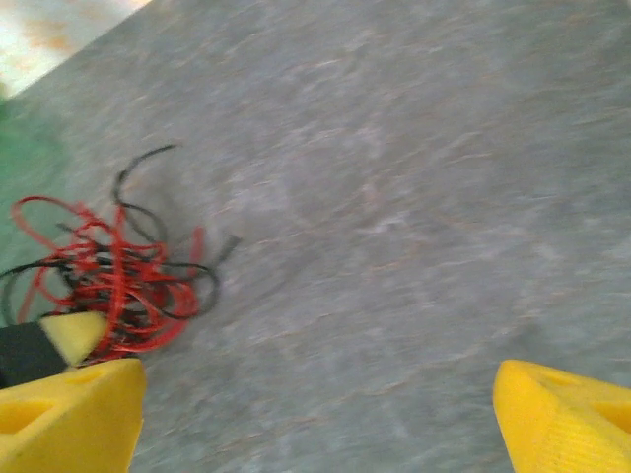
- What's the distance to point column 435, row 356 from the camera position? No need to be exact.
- I'd estimate 9 in.
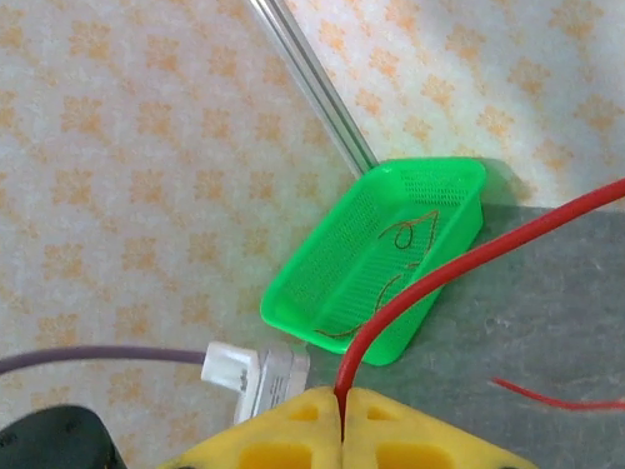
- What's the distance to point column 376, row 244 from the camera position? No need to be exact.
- I'd estimate 35 in.
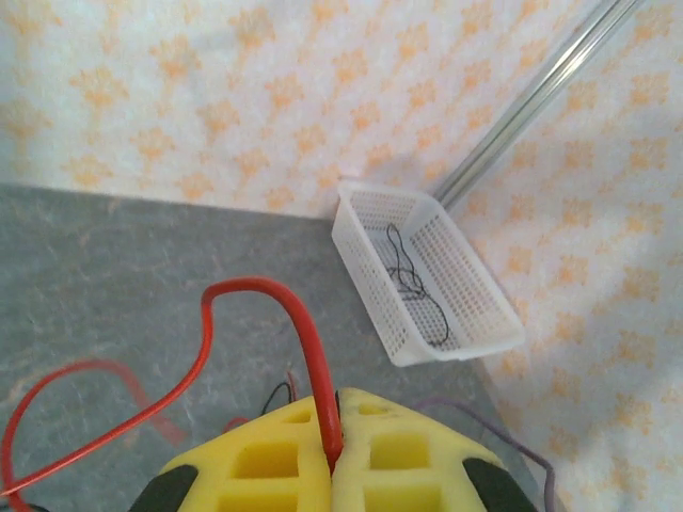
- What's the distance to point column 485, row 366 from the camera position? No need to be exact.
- I'd estimate 31 in.
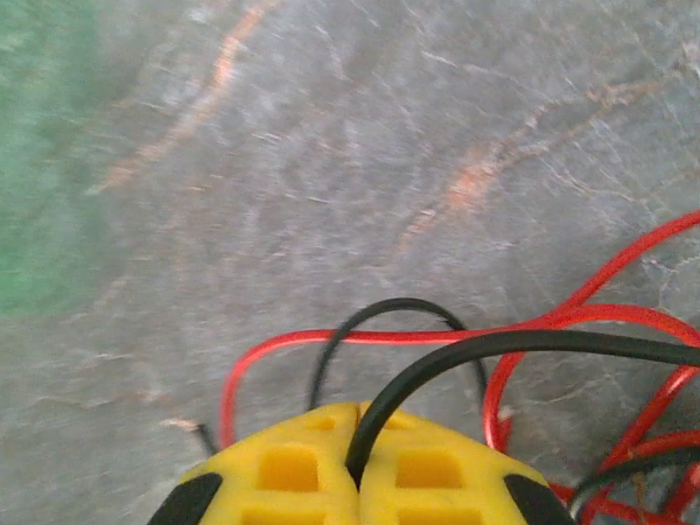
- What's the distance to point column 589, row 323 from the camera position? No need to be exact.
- I'd estimate 5 in.
